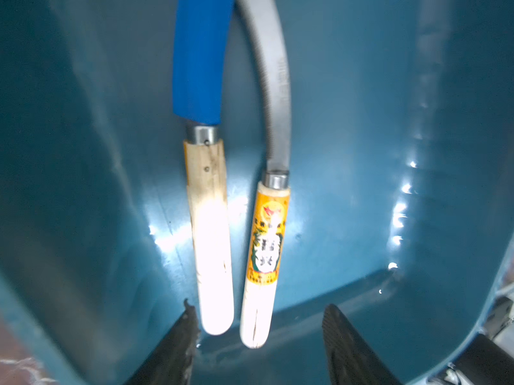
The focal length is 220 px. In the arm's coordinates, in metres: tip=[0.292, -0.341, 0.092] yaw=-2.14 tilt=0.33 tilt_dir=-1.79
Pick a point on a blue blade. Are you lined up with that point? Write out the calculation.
Blue blade: at (204, 16)
Going straight down, the gripper lands at: (231, 234)
Error right in the picture: about -0.010 m
Error up in the picture: about 0.117 m
Picture right, in the arm's axes = (cos(yaw), sin(yaw)) = (cos(-2.14), sin(-2.14)) = (-0.539, -0.842)
Picture up, in the arm's axes = (-sin(yaw), cos(yaw)) = (0.842, -0.539)
Move = error right * picture right + error up * picture up = -0.010 * (-0.539, -0.842) + 0.117 * (0.842, -0.539) = (0.104, -0.055) m
Target = tip + move = (0.292, -0.341) + (0.104, -0.055) = (0.396, -0.396) m
Length of the move = sqrt(0.104^2 + (-0.055)^2) = 0.118 m
Lined up (within 0.02 m)? 0.118 >= 0.02, so no
